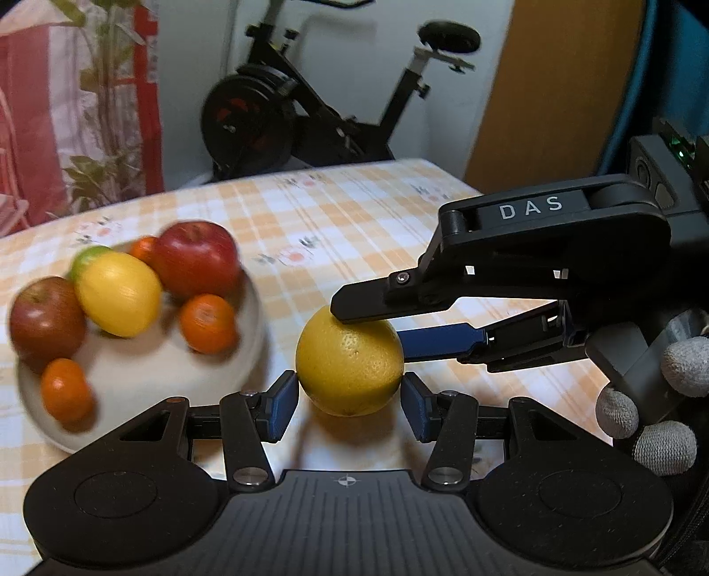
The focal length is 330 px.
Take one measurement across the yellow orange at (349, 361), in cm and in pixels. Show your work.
Physical size: about 4.5 cm
Edge pixels: (336, 416), (359, 322)
Size in the image = sqrt((359 - 336)^2 + (416 - 322)^2) = 97 px
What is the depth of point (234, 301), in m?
0.235
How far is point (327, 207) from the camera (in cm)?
37.3
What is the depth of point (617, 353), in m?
0.098
